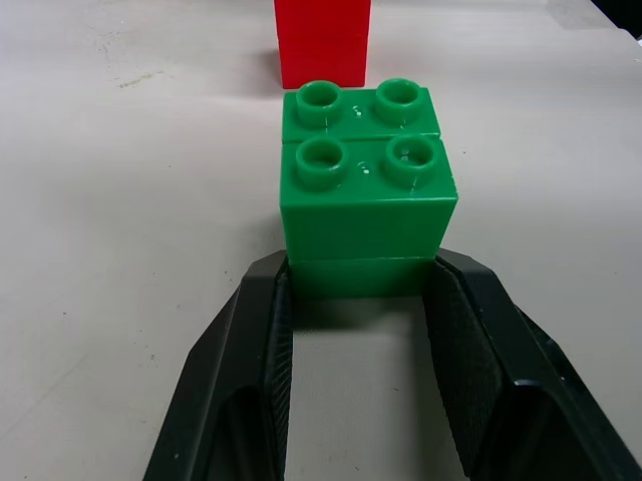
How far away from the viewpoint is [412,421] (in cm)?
7.7

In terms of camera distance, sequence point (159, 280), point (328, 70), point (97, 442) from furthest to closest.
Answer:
point (328, 70)
point (159, 280)
point (97, 442)

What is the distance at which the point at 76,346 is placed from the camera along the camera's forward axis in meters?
0.09

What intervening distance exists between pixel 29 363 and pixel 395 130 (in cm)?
9.6

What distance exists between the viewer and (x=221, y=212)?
109 mm

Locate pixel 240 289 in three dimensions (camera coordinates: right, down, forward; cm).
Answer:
(-1.7, 1.1, 8.5)

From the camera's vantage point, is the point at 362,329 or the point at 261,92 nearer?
the point at 362,329

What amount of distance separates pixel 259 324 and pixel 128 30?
0.16m

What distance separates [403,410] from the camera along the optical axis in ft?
0.26

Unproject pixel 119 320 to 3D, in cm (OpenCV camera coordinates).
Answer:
(-4.7, 1.9, 9.2)

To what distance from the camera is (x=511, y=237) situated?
98 millimetres

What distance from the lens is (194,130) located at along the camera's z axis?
131mm

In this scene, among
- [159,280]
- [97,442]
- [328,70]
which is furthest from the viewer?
[328,70]

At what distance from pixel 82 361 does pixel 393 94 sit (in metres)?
0.09

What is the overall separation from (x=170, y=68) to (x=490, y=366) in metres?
0.15

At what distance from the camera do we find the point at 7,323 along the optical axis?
0.09m

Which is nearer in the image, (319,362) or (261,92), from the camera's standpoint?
(319,362)

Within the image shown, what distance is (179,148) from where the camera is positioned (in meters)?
0.13

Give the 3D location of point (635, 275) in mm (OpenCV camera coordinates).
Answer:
(77, 9, 96)

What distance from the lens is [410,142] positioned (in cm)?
8.0

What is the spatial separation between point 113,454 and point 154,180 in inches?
2.90

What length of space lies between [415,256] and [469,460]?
41 mm

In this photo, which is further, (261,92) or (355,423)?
(261,92)
